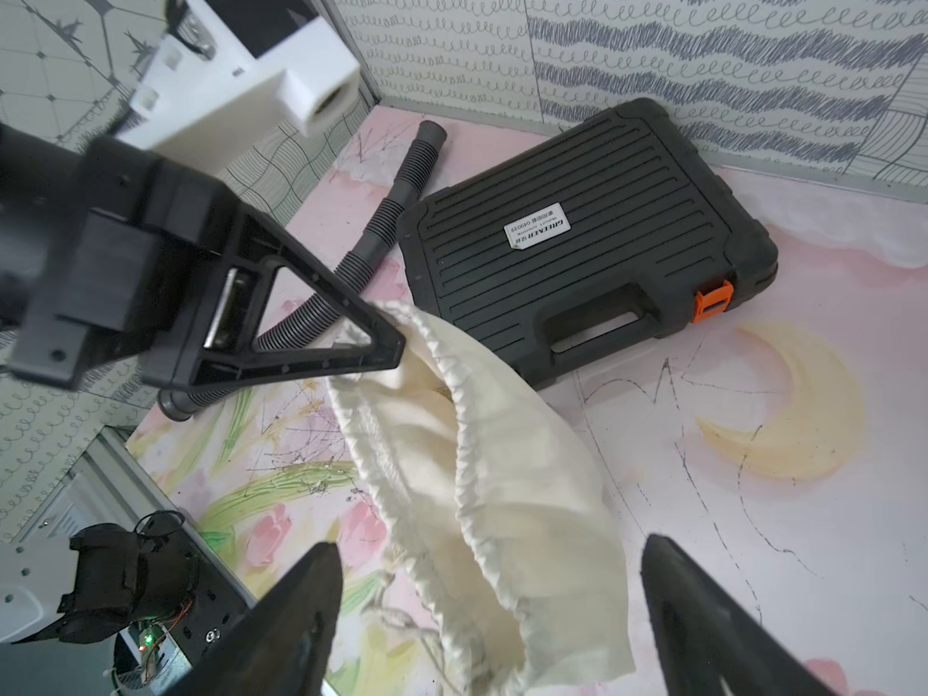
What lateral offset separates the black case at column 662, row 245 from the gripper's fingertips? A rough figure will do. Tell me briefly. Looks like 176 mm right.
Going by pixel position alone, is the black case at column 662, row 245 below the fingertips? No.
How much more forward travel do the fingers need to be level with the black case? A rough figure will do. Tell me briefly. It's 340 mm.
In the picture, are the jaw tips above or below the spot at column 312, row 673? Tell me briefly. In the picture, the jaw tips are above the spot at column 312, row 673.
